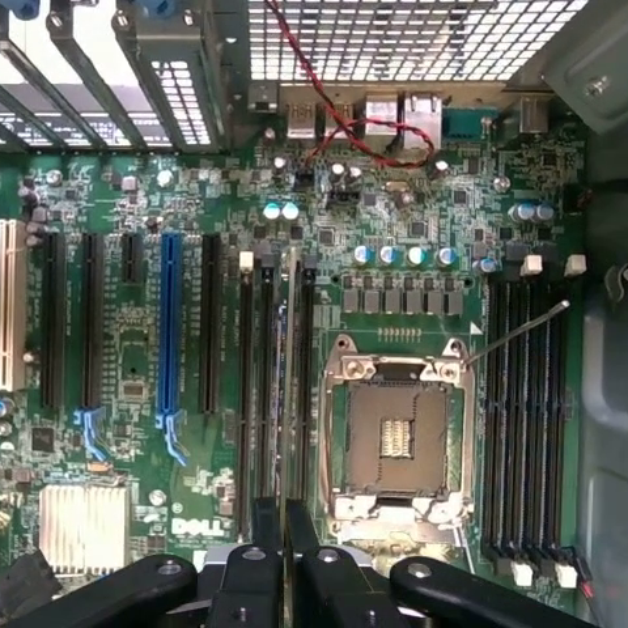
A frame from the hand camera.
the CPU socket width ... 0.078 m
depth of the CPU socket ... 0.261 m
